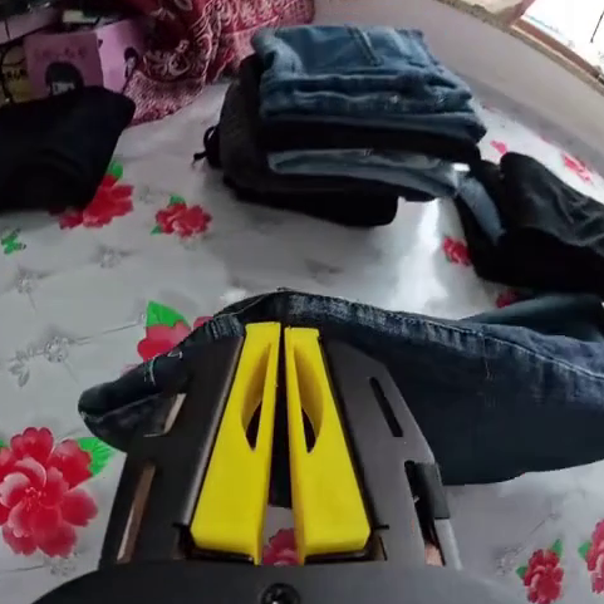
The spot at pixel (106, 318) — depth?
16.2 inches
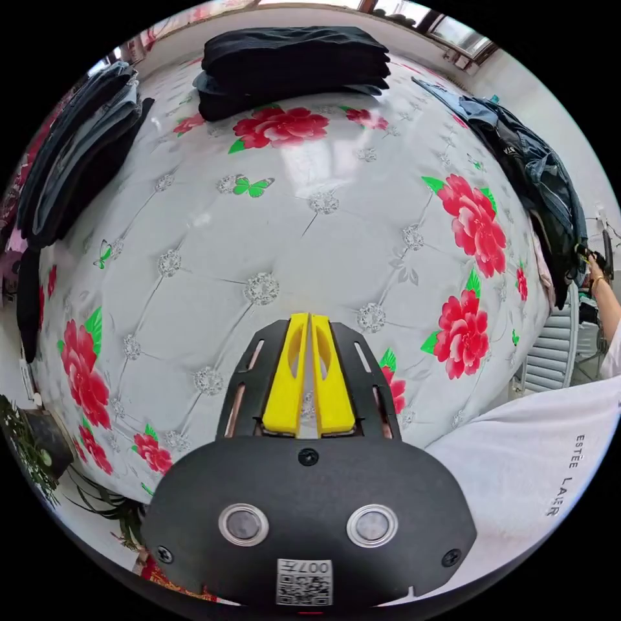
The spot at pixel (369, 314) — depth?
6.3 inches
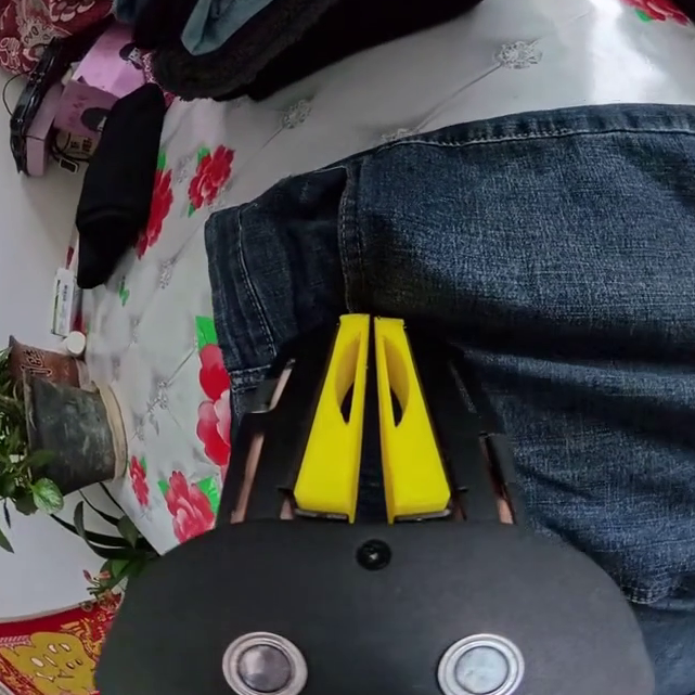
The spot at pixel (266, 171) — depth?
10.0 inches
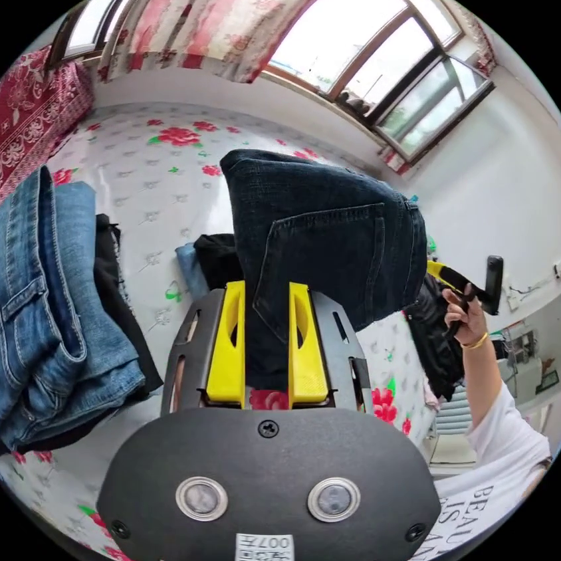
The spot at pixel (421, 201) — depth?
60.3 inches
